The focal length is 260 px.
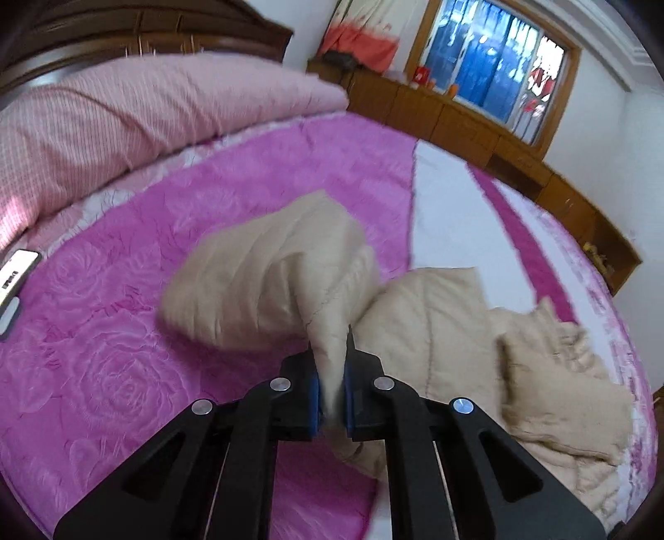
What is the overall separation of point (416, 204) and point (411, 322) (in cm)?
41.1

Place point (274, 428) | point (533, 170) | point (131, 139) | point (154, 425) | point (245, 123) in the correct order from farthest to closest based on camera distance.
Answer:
point (533, 170), point (245, 123), point (131, 139), point (154, 425), point (274, 428)

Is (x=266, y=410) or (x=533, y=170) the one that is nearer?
(x=266, y=410)

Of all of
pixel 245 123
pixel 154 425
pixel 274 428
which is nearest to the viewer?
pixel 274 428

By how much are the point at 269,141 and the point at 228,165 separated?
7.21 inches

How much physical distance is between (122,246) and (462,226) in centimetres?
59.1

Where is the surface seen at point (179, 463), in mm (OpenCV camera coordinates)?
(-36, 46, 41)

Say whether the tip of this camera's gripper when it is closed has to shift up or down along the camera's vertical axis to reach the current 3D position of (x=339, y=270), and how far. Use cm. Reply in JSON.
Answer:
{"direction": "up", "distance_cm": 3.6}

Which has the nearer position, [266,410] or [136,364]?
[266,410]

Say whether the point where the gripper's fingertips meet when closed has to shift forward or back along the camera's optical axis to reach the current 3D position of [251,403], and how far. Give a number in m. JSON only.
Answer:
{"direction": "back", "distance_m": 0.064}

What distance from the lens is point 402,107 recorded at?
65.04 inches

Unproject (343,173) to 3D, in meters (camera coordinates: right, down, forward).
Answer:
(0.029, -0.208, 0.513)

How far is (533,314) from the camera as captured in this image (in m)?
0.303

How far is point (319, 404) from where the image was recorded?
0.079 m

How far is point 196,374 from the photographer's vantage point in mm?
173

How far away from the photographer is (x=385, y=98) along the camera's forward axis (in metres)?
1.650

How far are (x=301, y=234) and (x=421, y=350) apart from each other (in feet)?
0.309

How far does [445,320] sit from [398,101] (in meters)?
2.064

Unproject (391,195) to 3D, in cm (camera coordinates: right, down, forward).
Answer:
(12.6, -15.8, 49.7)

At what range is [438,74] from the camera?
1.734 meters

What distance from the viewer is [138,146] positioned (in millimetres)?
304

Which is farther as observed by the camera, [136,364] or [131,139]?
[131,139]

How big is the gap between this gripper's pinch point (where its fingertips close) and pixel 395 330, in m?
0.039

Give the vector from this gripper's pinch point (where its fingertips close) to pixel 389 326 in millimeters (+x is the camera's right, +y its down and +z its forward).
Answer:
(34, -4, 11)

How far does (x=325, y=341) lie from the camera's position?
0.317 ft

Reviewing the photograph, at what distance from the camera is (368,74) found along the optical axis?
61.52 inches

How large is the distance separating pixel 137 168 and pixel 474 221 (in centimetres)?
73.5
